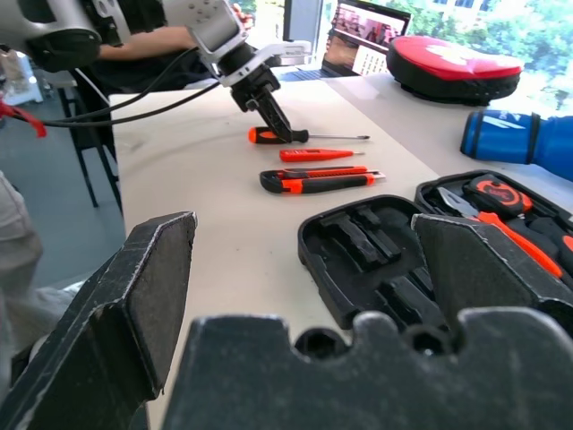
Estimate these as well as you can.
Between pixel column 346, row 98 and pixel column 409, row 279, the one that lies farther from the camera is pixel column 346, row 98.
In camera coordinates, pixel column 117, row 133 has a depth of 17.9 in.
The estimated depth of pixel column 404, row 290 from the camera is 10.4 in.
